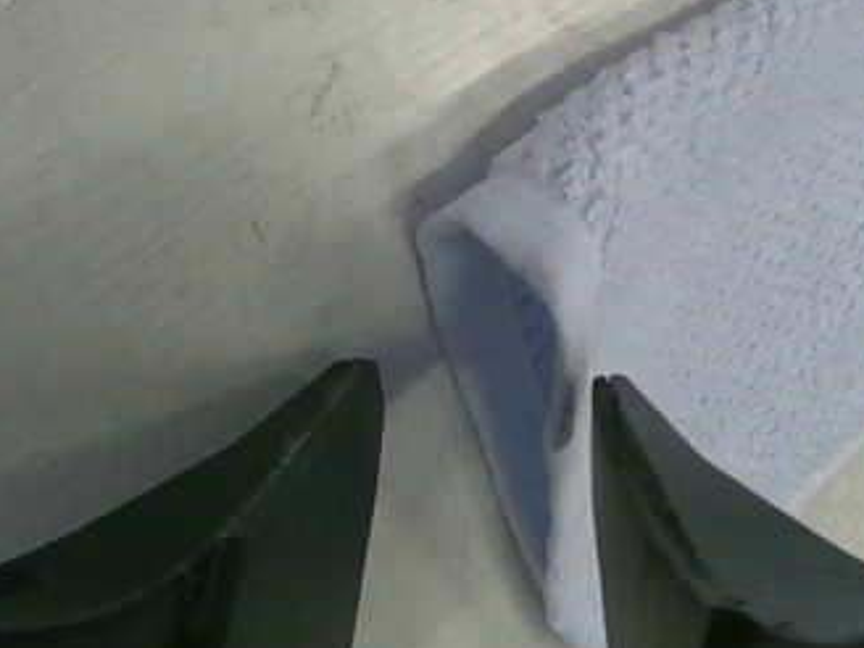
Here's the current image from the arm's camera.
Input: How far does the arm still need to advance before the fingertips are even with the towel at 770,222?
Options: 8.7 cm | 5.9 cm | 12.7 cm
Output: 5.9 cm
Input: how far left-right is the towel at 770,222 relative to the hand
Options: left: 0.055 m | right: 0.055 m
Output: right: 0.055 m
